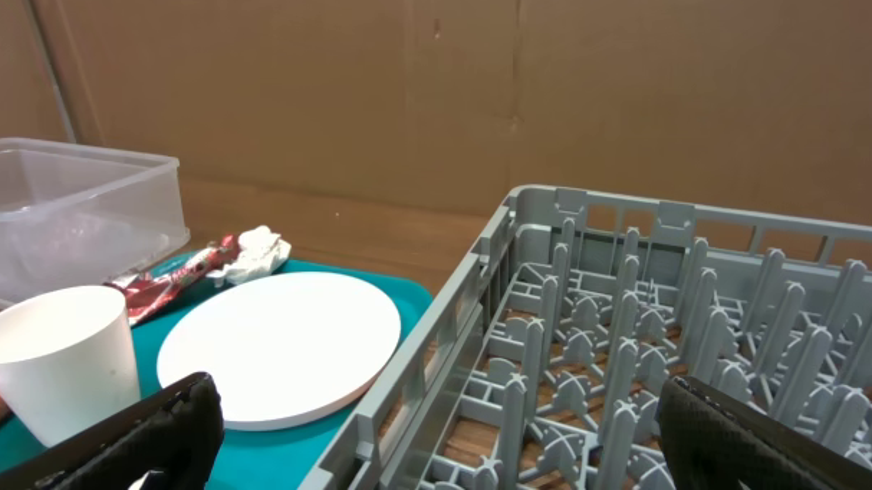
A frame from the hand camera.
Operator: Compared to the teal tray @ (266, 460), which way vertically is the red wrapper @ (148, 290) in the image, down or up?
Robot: up
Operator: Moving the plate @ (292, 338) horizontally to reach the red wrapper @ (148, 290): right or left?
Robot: left
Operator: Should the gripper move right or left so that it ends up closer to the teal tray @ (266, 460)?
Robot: left
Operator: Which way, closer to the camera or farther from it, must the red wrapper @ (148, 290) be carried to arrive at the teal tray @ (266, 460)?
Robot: closer
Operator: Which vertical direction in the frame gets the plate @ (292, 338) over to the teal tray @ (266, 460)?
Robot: down
